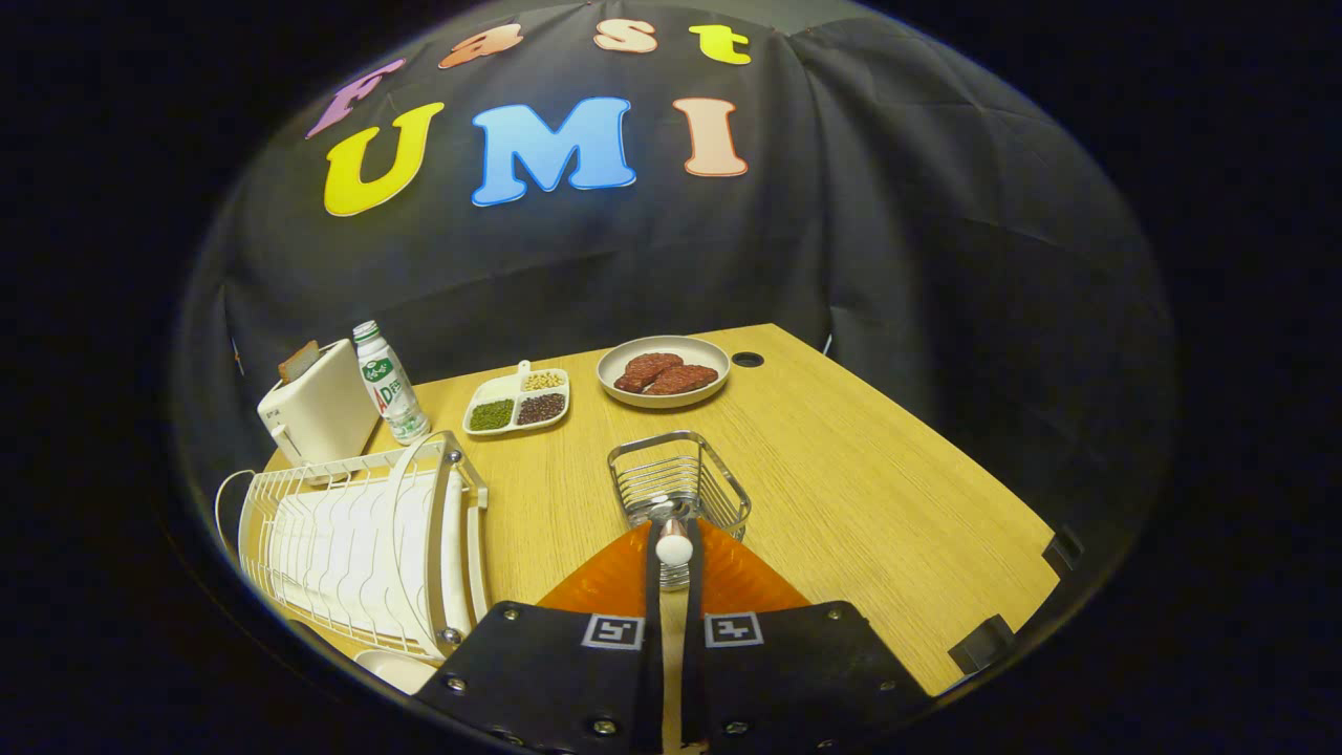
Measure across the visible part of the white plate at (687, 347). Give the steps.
Actual size ≈ 18.5 cm
Edges: (597, 371), (728, 371)
Apparent size = 728 - 597 = 131 px
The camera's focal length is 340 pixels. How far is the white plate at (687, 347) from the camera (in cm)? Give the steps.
Depth = focal length × actual size / apparent size = 340 × 18.5 / 131 = 48.0 cm
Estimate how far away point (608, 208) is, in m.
0.585
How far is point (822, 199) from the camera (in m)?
0.717
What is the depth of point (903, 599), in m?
0.154
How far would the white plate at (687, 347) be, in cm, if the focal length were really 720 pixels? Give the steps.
Depth = focal length × actual size / apparent size = 720 × 18.5 / 131 = 101.7 cm
